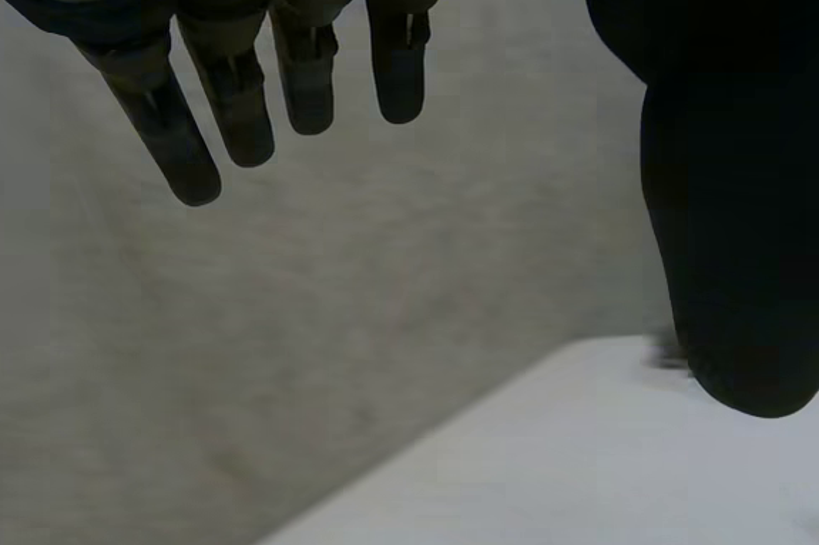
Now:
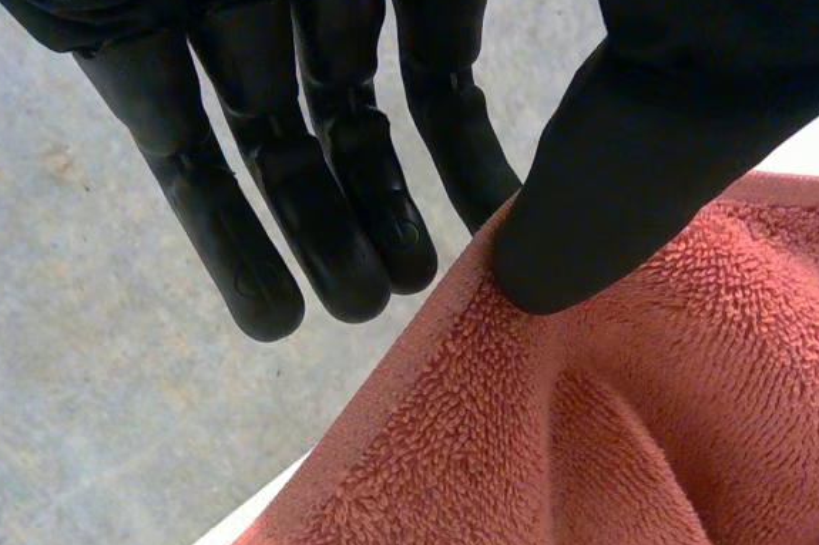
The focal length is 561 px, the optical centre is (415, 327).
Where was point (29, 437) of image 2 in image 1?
out of view
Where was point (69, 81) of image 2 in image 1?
out of view
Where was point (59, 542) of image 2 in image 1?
out of view
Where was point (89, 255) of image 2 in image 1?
out of view
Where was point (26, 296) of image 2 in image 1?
out of view
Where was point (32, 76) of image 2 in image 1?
out of view
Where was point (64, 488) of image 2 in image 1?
out of view
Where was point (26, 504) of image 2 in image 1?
out of view
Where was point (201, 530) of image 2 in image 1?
out of view
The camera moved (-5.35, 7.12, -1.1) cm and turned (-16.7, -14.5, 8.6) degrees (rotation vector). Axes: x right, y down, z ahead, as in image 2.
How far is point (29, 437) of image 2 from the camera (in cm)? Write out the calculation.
Match in image 1: out of view, so can't triangulate
Depth: about 57.3 cm
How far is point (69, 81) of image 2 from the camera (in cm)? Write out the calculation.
Match in image 1: out of view, so can't triangulate
Depth: about 55.0 cm
